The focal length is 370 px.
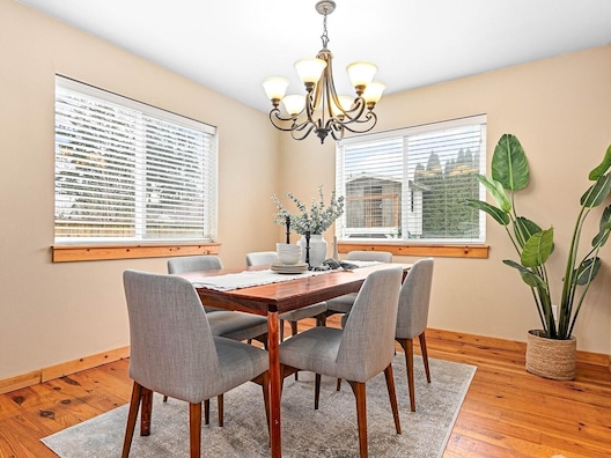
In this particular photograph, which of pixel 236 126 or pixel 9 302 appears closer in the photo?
pixel 9 302

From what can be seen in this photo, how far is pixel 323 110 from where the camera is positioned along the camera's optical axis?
255 cm

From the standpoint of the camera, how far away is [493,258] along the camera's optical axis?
11.1 ft

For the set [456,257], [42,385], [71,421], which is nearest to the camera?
[71,421]

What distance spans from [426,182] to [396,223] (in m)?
0.51

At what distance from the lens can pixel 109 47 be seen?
2.82m

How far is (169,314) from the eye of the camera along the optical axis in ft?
4.30

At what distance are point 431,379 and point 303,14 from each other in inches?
102

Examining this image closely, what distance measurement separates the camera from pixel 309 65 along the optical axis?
6.74 feet

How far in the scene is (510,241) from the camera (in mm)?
3335

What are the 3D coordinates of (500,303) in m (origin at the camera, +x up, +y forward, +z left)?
(-0.66, 3.36, -1.70)

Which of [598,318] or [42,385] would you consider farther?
[598,318]

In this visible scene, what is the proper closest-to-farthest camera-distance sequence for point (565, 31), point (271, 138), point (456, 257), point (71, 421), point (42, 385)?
point (71, 421) < point (42, 385) < point (565, 31) < point (456, 257) < point (271, 138)

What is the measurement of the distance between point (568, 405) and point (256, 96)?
3.62 meters

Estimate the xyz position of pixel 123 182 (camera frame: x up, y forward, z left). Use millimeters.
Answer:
(384, 2964, 1499)

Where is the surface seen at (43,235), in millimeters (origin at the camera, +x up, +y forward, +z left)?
(-43, 2407, 1776)

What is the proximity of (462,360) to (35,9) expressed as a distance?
398cm

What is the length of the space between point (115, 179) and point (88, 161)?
246mm

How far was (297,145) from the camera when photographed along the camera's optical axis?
14.8 ft

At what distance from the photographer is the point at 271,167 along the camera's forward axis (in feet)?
14.9

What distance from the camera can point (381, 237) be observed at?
4015mm

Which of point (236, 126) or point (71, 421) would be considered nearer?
point (71, 421)

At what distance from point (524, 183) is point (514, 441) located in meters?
2.04
